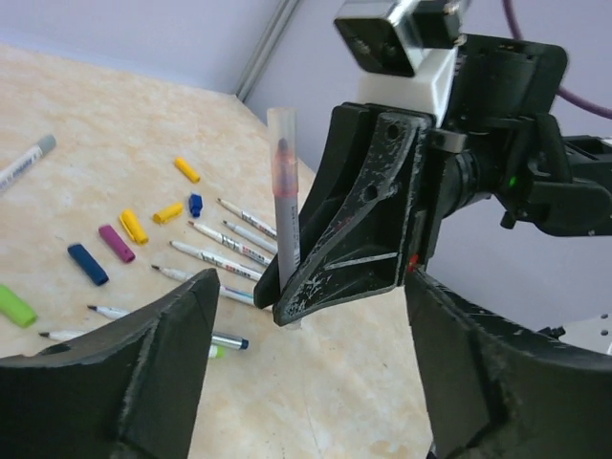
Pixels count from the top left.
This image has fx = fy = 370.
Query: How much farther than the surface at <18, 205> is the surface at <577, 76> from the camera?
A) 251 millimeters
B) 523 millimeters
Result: A
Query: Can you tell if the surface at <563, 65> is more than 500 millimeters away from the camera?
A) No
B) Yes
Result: A
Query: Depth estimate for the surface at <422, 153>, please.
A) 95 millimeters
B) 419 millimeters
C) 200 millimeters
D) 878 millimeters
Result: C
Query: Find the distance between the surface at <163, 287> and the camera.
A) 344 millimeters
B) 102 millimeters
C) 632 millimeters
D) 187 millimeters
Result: A
